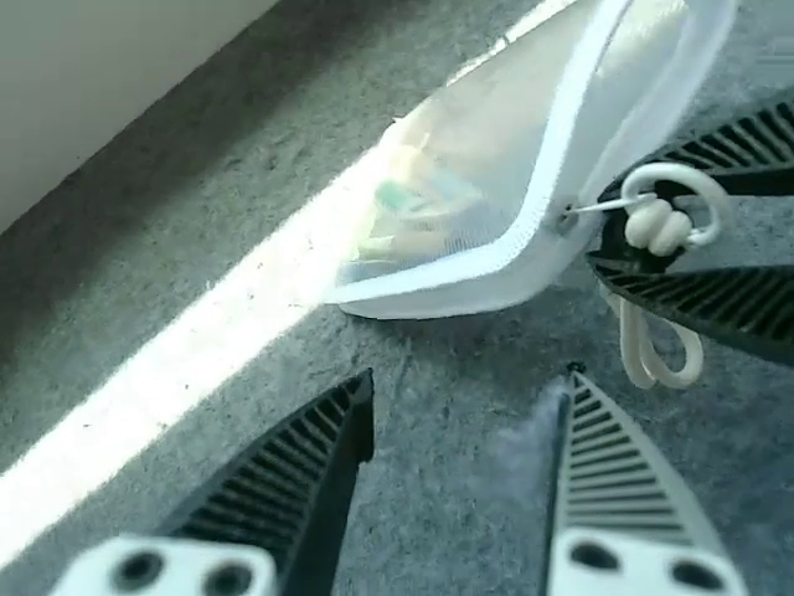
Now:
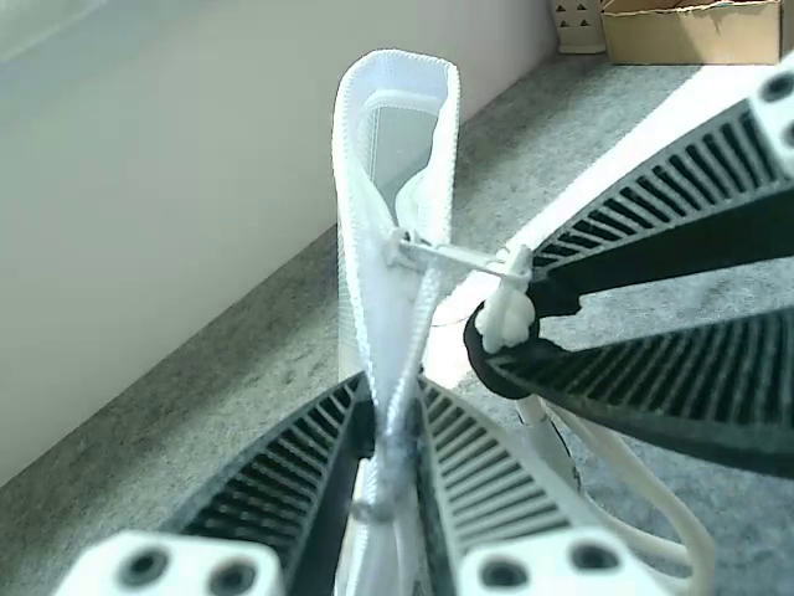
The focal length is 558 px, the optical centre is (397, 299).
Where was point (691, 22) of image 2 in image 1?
out of view
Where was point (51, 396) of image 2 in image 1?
[10, 166]
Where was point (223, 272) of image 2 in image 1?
[182, 31]
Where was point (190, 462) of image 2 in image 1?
[178, 243]
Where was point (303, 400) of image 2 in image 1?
[289, 189]
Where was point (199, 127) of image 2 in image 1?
out of view
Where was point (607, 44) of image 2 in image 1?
out of view
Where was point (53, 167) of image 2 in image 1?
out of view
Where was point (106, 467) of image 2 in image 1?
[88, 242]
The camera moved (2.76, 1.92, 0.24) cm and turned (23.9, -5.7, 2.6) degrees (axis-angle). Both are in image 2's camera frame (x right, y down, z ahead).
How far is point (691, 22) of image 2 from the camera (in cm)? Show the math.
Same point in image 1: out of view, so can't triangulate
Estimated depth ≈ 44.6 cm
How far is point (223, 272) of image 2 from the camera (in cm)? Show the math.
Same point in image 1: (182, 31)
Lens distortion: small
With the camera's turn undone = (182, 31) rotated by (-23.9, 5.7, -2.6) degrees = (256, 293)
Disparity in x = 256 − 223 = 33 px
Pixels from centre = 256 − 397 = -141 px
Depth = (focal length × move right − pixels from centre × move ahead) / disparity = (558 × 2.76 − (-141) × 0.24) / 33 = (1540.08 − (-33.84)) / 33 = 1573.92 / 33 = 47.7 cm
